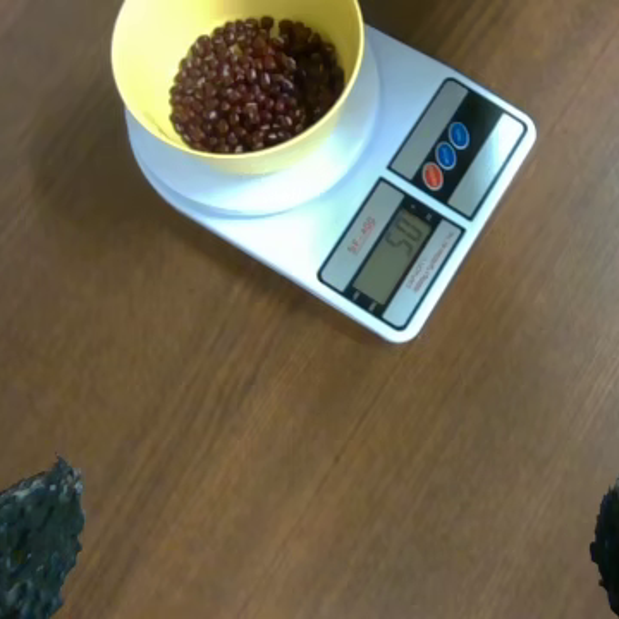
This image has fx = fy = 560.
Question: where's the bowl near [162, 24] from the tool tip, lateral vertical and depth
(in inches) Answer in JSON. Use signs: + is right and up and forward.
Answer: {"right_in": -3.7, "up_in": 3.1, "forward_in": 9.8}

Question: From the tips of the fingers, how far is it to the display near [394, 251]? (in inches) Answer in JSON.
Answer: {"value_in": 8.7}

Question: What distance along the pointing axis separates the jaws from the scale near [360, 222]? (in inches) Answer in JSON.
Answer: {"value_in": 8.8}

